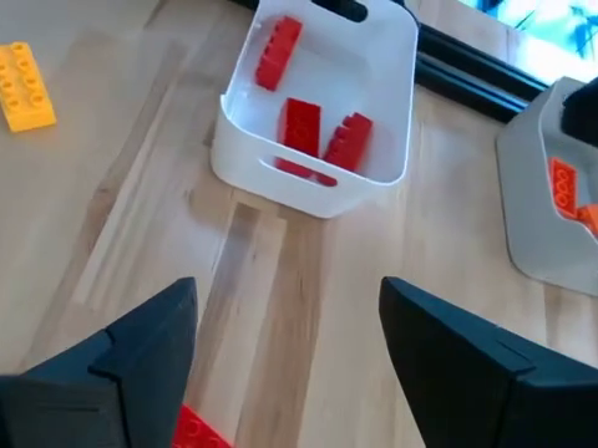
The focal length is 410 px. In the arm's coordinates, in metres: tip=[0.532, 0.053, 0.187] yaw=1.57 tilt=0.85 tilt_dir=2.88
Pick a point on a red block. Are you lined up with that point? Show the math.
Red block: pixel (203, 428)
Where the gripper would land, going straight down: (191, 368)
Gap right in the picture: about 0.007 m
Gap up in the picture: about -0.036 m
Picture right, in the arm's axes = (cos(yaw), sin(yaw)) = (cos(1.57), sin(1.57)) = (0.001, 1.000)
Picture up, in the arm's axes = (-sin(yaw), cos(yaw)) = (-1.000, 0.001)
Move = gap right * picture right + gap up * picture up = 0.007 * (0.001, 1.000) + (-0.036) * (-1.000, 0.001) = (0.036, 0.007) m
Goal = tip + move = (0.532, 0.053) + (0.036, 0.007) = (0.568, 0.060) m
Distance to move = sqrt(0.036^2 + 0.007^2) = 0.037 m
Lined up (within 0.02 m)? 0.037 >= 0.02, so no
